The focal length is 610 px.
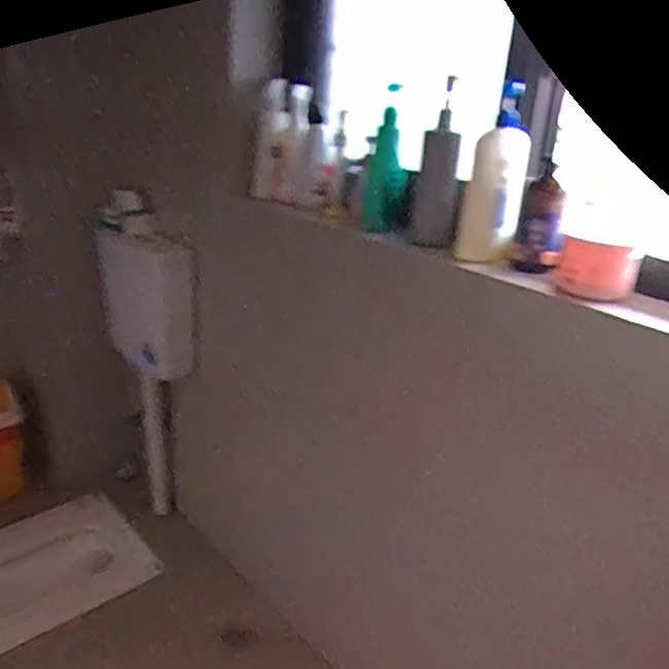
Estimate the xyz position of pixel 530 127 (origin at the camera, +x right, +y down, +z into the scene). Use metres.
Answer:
(0.322, -0.340, 0.999)

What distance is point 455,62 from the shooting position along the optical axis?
98.4 centimetres

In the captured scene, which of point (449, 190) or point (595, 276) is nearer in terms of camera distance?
point (595, 276)

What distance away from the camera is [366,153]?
1219 millimetres

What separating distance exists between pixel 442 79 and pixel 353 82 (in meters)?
0.221

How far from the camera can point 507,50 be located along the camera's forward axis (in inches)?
38.30

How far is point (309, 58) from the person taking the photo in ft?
4.396

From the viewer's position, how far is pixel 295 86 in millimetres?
1324

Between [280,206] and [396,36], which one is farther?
[280,206]

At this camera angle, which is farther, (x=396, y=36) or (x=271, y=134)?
(x=271, y=134)

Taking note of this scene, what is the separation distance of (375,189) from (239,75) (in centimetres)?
36.1

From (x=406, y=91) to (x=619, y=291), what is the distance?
0.506 m

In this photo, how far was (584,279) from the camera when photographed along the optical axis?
87.3 centimetres

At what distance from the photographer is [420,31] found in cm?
101.0

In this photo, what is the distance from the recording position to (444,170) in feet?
3.447

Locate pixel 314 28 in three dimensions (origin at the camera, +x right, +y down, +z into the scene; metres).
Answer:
(-0.043, -0.651, 1.294)

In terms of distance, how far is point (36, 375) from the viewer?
38.5cm

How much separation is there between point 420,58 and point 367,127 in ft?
0.629

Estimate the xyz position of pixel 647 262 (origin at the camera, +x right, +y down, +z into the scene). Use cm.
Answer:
(43.6, -9.9, 84.7)

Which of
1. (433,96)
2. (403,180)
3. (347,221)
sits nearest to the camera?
(433,96)

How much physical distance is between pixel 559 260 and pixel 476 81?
1.054 feet

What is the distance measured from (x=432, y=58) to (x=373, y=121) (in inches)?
7.31

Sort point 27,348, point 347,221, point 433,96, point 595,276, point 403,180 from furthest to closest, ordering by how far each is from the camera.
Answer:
point 347,221
point 403,180
point 433,96
point 595,276
point 27,348
